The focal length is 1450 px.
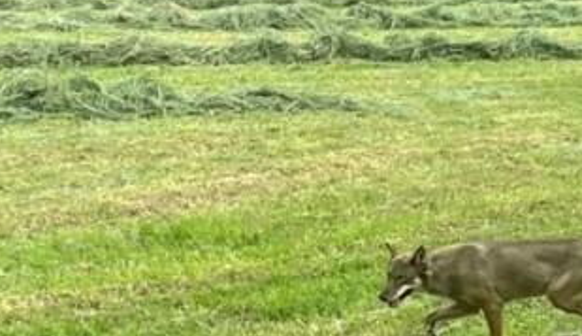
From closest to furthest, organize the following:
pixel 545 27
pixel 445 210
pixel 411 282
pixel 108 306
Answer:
pixel 411 282, pixel 108 306, pixel 445 210, pixel 545 27

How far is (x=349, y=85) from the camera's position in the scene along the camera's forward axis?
16608 millimetres

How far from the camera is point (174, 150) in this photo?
13.0 m

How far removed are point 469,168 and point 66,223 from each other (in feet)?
11.4

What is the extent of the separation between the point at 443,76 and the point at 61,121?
16.6 feet

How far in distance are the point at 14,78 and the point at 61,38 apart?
4.04m

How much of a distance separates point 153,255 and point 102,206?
1.40 m

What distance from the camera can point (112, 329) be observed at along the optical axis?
8168 mm

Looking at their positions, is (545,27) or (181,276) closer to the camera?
(181,276)

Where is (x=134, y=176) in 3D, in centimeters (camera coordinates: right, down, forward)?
(-128, 7, 1201)

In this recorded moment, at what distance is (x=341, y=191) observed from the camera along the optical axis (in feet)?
37.1

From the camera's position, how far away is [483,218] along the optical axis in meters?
10.3

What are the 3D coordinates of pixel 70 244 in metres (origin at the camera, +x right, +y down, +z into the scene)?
(-1.49, 0.52, 9.92)

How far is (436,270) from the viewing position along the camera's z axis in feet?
23.8

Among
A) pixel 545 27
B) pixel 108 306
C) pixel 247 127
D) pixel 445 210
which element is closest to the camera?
pixel 108 306

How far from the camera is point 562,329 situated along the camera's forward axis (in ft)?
25.7

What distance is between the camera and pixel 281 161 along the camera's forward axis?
1253 centimetres

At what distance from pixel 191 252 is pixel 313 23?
41.1ft

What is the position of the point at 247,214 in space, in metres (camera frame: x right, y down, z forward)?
(-0.32, 0.34, 10.63)

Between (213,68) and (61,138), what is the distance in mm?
4448

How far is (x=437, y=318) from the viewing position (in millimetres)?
7387

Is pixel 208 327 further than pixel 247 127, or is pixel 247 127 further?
pixel 247 127

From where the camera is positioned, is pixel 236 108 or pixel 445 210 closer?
pixel 445 210
